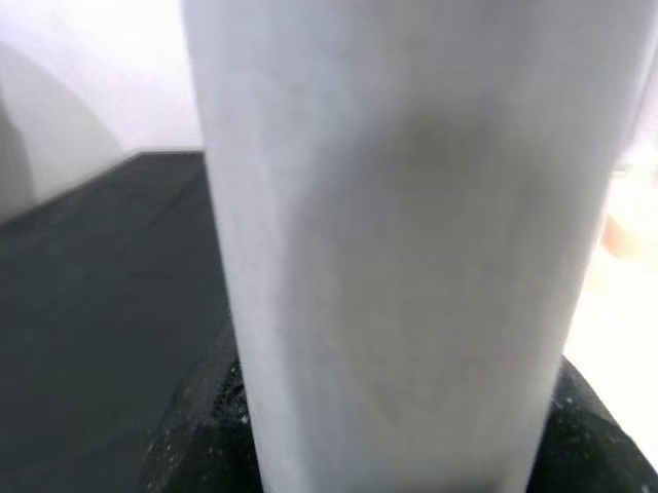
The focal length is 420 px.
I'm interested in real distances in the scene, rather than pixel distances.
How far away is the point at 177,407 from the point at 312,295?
0.095 ft

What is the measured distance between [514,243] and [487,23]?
0.023 metres

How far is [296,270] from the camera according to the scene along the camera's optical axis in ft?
0.165

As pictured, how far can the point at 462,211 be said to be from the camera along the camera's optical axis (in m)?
0.044

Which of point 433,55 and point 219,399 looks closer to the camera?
point 433,55

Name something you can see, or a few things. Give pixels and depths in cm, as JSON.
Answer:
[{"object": "leg", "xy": [391, 205], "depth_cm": 4.4}]

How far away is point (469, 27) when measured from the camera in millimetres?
38

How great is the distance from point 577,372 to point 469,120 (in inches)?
1.92

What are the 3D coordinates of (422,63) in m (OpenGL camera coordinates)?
(0.009, 0.017, -0.039)

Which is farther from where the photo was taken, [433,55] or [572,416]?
[572,416]

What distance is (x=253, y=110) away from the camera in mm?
45

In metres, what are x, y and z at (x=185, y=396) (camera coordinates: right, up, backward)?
(-0.021, -0.023, -0.062)

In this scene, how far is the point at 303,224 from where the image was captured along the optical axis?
0.047 metres

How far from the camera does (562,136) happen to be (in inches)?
1.68

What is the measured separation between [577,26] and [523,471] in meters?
0.060

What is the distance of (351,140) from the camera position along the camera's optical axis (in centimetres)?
4.2

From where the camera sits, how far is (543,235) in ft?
0.155
